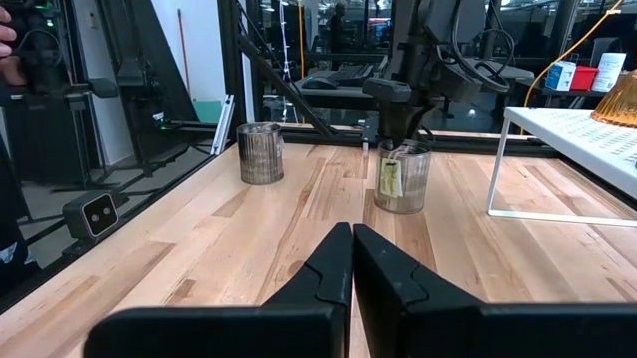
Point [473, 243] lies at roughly 402 millimetres from the camera.
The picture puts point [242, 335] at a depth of 35 millimetres.
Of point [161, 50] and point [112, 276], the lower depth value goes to point [112, 276].
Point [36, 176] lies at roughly 2625 millimetres from the camera.
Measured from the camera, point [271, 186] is 557 millimetres away.
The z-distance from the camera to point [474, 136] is 789 millimetres.
